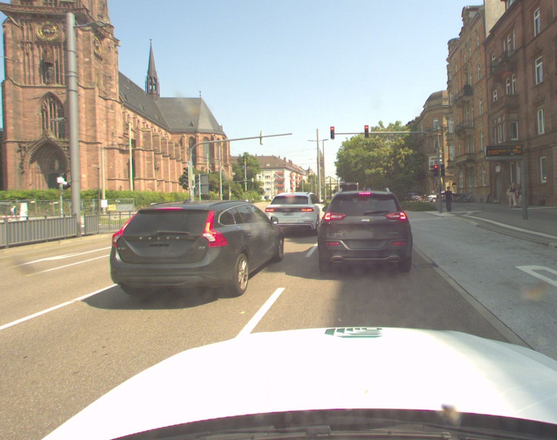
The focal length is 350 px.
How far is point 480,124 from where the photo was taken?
32633mm

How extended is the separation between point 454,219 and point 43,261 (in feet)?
51.4

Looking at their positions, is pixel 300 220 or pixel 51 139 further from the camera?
pixel 51 139

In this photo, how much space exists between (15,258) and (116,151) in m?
65.7

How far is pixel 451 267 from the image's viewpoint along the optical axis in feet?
22.1

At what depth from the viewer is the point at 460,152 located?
3969 cm

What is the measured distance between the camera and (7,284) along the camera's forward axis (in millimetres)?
8271

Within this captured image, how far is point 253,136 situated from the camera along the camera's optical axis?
78.5 ft

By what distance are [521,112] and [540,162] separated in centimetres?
436

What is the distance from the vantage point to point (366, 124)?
2223 centimetres

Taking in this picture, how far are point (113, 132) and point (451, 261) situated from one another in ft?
246

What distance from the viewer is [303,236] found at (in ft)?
43.9

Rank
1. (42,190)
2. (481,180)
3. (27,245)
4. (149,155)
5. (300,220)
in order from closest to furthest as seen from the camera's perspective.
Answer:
(300,220)
(27,245)
(481,180)
(42,190)
(149,155)

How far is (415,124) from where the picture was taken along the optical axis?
227ft

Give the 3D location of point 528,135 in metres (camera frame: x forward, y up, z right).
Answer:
(23.06, 6.21, 18.76)

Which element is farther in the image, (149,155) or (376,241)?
(149,155)

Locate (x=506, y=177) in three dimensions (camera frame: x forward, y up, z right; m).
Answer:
(27.28, 3.53, 19.82)

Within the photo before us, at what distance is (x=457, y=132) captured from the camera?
37574 millimetres

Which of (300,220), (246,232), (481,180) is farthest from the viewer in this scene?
(481,180)

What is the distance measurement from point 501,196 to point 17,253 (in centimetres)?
3245

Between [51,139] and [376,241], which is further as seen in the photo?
[51,139]

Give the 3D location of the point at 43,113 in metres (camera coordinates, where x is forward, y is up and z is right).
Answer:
(65.84, 17.55, -37.12)

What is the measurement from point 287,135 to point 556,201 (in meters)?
18.5
